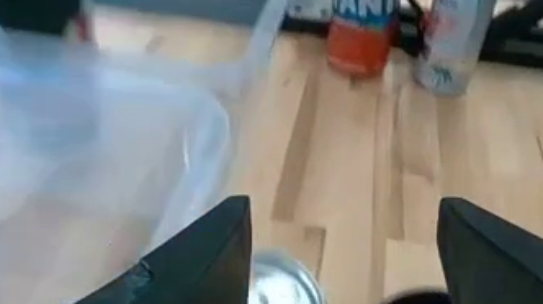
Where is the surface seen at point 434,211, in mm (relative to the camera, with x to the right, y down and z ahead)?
(127, 46, 409)

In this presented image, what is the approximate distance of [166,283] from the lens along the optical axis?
70mm

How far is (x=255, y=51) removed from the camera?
11.65 inches

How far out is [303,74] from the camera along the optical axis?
21.44 inches

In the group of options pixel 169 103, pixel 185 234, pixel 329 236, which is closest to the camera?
pixel 185 234

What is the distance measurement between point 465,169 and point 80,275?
0.312 meters

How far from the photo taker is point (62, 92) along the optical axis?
10.62 inches

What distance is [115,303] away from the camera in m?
0.065

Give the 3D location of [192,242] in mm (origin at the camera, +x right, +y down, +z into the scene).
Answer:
(-12, 14, 83)

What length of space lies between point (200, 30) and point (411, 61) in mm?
240

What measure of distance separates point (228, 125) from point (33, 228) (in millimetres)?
211

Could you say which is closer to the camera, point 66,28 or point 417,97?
point 66,28

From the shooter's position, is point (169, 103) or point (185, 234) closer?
point (185, 234)

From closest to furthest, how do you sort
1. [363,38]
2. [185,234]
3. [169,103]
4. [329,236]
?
[185,234]
[169,103]
[329,236]
[363,38]

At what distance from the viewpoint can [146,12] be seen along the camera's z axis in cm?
62.6

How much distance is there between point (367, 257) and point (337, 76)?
229mm

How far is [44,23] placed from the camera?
270 millimetres

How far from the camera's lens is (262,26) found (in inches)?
12.44

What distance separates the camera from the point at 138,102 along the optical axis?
0.862 feet

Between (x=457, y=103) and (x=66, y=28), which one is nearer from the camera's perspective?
(x=66, y=28)

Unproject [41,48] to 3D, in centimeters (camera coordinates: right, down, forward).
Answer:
(-11.6, -5.3, 27.0)

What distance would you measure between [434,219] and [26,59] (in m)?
0.298

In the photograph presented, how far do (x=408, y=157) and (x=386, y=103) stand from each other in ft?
0.253
